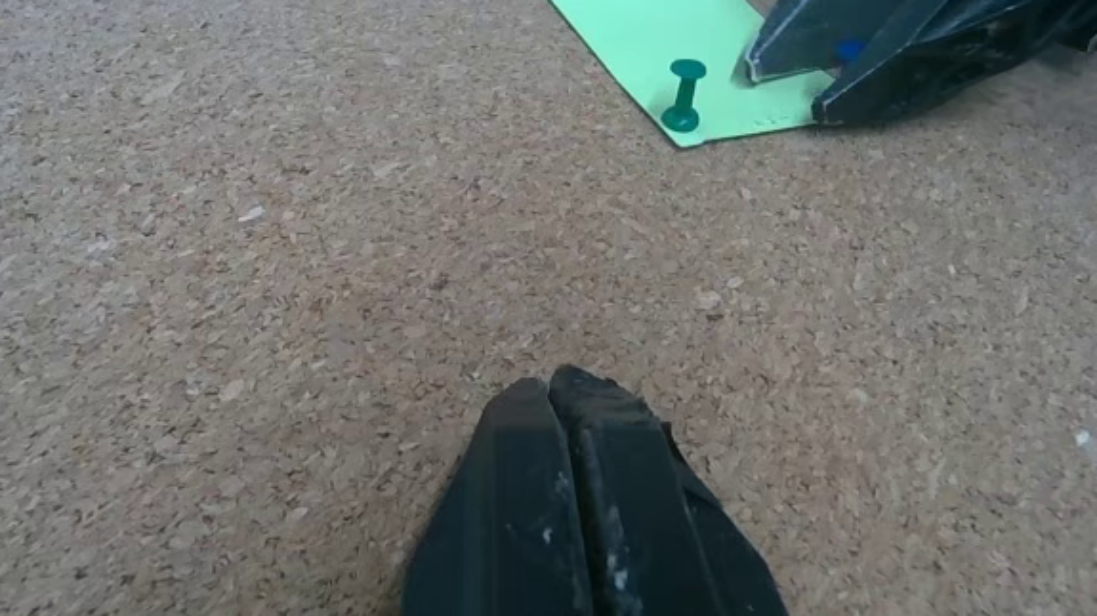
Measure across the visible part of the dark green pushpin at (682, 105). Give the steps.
Real size ≈ 1.4 cm
Edges: (678, 132), (689, 60)
Apparent size = √((689 - 678)² + (132 - 60)²) = 73 px
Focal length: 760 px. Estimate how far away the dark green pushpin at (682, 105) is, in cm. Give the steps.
Distance = focal length × real size / apparent size = 760 × 1.4 / 73 = 14.6 cm
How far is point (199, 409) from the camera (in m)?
0.103
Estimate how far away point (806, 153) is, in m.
0.151
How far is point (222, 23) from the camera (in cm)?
16.2
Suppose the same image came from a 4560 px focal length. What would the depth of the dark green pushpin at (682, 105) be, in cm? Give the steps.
Distance = focal length × real size / apparent size = 4560 × 1.4 / 73 = 87.5 cm
